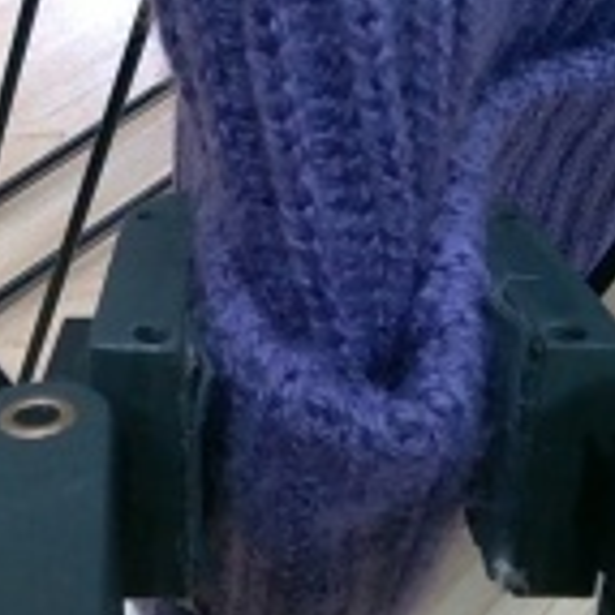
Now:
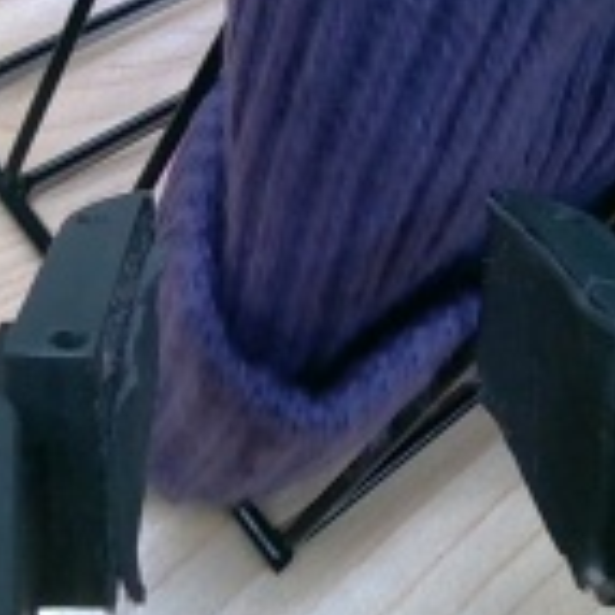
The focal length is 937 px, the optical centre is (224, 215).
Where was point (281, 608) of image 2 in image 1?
out of view
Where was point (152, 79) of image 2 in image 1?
hidden
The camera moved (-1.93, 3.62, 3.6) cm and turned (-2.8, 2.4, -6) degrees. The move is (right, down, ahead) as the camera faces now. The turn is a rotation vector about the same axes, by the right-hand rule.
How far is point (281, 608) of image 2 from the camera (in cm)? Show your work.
Match in image 1: out of view, so can't triangulate
Depth by eye: about 16.7 cm
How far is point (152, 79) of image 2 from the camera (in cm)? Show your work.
Match in image 1: hidden, so can't triangulate
Depth by eye: about 22.9 cm
